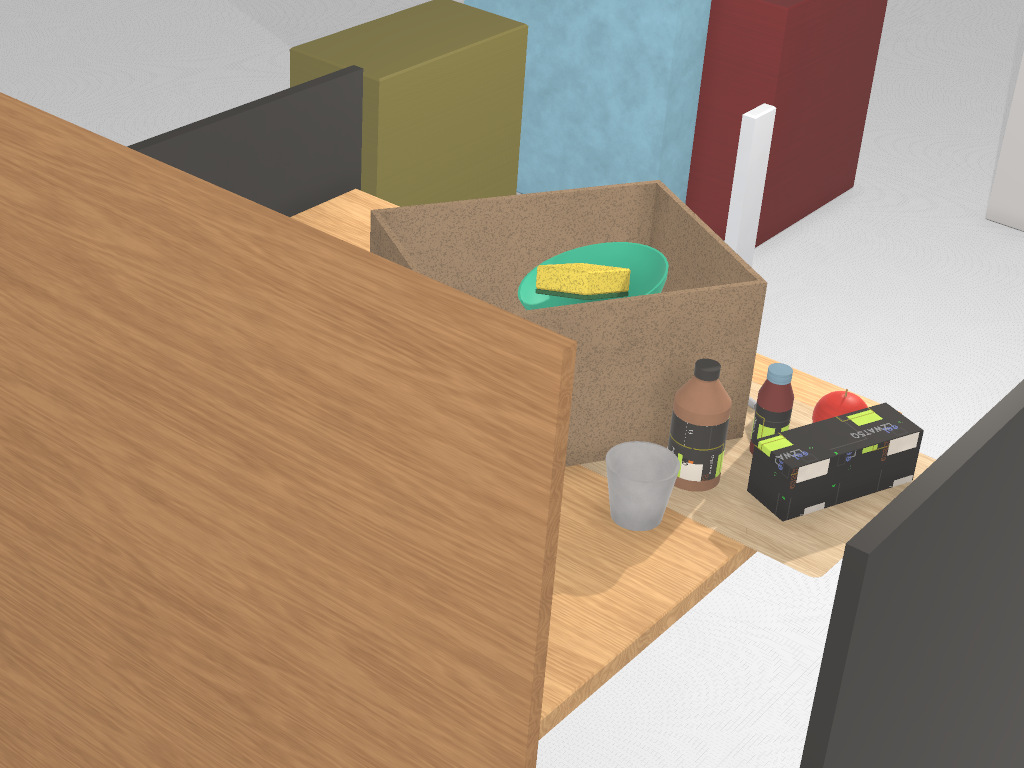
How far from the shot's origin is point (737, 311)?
2.021 metres

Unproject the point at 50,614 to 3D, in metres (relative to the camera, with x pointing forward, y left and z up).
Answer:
(2.127, 0.579, -0.289)

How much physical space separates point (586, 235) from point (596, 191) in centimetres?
6.4

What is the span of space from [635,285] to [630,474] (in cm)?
29.9

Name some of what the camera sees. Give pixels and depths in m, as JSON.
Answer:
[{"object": "sponge", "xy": [582, 281], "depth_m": 2.059}, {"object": "bottle", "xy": [700, 428], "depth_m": 1.973}]

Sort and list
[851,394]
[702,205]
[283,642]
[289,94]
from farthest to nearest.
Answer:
[702,205] → [289,94] → [851,394] → [283,642]

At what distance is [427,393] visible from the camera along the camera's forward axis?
1.532m

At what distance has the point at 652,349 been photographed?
200.3 cm

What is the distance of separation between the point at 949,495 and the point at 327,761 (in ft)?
2.606

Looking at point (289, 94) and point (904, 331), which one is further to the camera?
point (904, 331)

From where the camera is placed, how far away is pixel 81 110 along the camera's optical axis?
15.636 ft

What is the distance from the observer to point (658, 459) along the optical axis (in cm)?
196.4

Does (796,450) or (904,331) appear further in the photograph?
(904,331)

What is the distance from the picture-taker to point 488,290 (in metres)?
2.232

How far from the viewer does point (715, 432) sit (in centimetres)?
198.0

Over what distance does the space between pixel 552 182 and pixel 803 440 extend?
97.74 inches

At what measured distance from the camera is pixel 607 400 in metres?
2.018

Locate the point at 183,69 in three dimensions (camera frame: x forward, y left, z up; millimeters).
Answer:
(5081, 985, 943)
